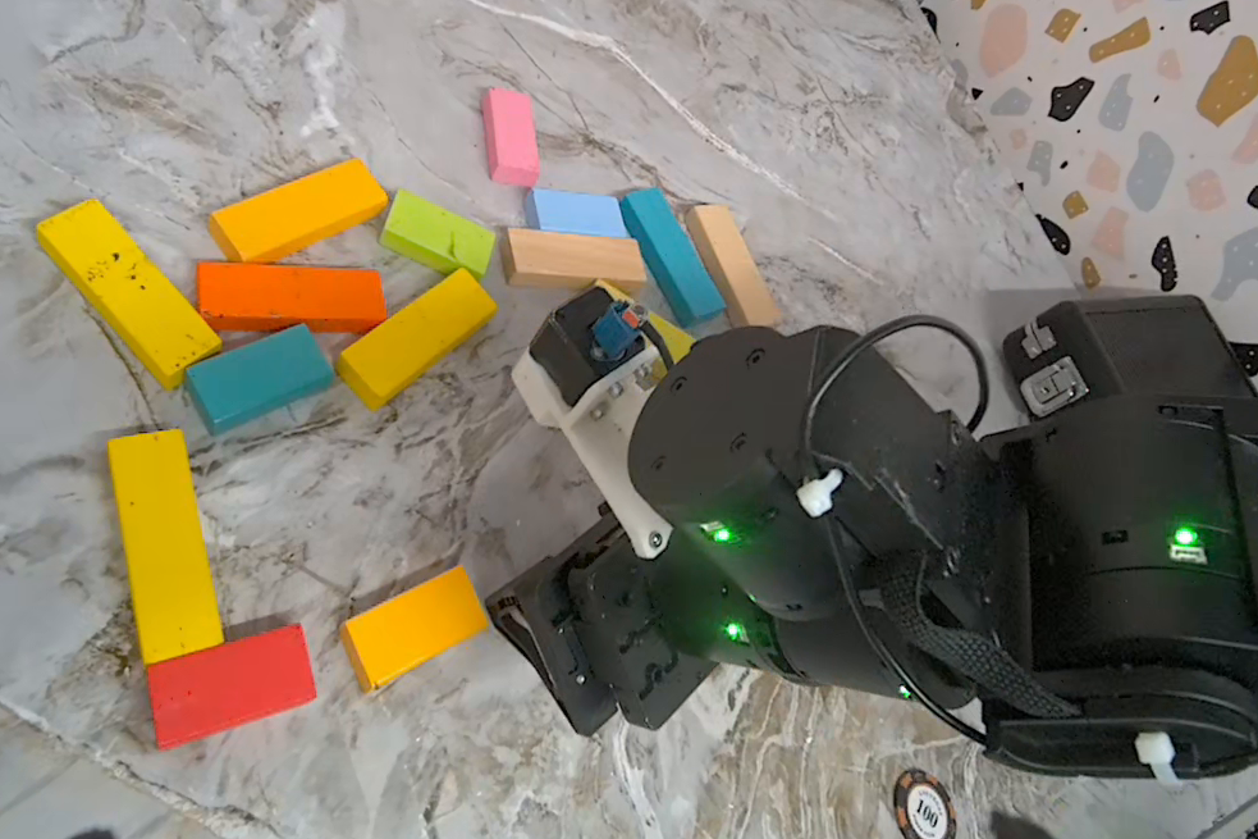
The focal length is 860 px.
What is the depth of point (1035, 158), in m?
0.810
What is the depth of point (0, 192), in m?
0.401
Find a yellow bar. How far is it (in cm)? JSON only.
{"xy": [325, 203], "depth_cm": 45.4}
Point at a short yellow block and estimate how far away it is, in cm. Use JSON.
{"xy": [410, 629], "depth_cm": 37.7}
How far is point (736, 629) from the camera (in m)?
0.285
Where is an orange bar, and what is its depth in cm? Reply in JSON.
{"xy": [256, 299], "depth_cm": 41.4}
